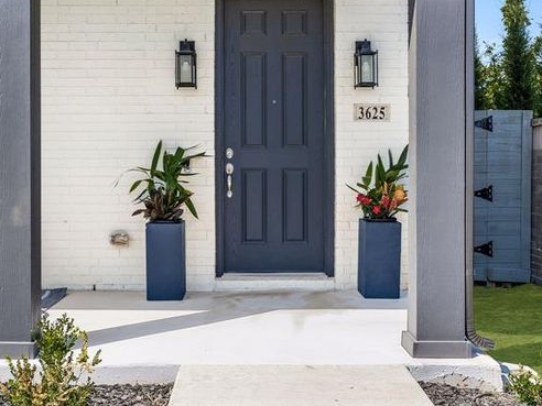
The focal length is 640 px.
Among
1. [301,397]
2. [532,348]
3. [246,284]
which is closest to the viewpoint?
[301,397]

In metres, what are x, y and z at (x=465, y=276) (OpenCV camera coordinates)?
(0.97, 0.37, 3.28)

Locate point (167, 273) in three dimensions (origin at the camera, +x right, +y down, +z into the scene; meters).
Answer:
(-0.74, 0.50, 4.51)

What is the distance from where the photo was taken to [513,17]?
733cm

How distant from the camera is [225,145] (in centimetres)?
499

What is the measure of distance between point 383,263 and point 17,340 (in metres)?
2.56

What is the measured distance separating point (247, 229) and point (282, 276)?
0.46 m

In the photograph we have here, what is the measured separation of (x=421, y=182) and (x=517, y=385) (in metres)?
1.02

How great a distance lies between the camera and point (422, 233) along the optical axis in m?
3.19

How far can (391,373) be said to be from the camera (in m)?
2.95

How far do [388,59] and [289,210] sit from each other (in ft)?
4.60

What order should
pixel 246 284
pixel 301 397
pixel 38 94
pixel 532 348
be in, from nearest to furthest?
pixel 301 397 → pixel 38 94 → pixel 532 348 → pixel 246 284

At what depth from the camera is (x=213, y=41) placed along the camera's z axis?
4.86m

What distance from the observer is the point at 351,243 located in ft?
16.4

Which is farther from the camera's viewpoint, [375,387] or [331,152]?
[331,152]

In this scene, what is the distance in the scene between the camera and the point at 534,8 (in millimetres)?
7782

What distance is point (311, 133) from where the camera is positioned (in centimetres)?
504

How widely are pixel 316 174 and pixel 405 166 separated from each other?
2.26 feet

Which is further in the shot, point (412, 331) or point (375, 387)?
point (412, 331)

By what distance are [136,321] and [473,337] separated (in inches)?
77.9

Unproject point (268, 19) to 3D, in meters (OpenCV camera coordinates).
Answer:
(-0.02, -1.46, 4.98)

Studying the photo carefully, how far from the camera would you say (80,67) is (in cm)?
483

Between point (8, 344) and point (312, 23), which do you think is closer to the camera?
point (8, 344)
